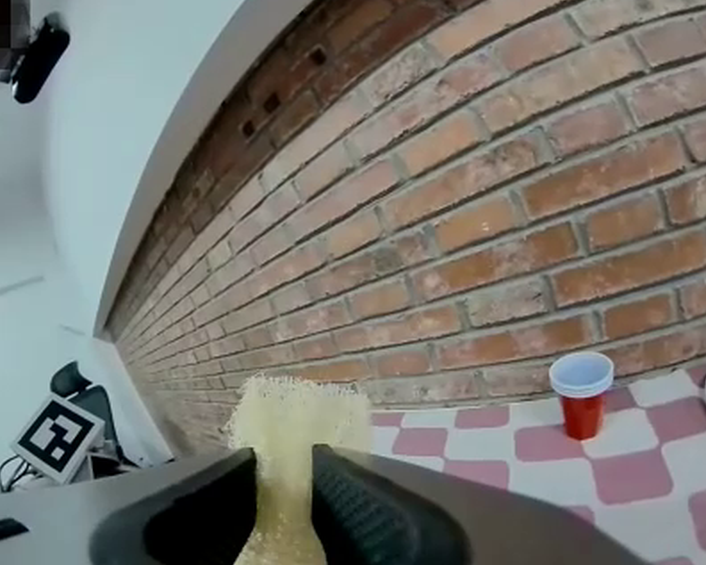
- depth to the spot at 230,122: 52.4 cm
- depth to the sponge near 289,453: 10.4 cm
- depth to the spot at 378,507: 6.1 cm
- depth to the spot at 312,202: 49.1 cm
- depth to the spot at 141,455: 147.9 cm
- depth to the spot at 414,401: 49.0 cm
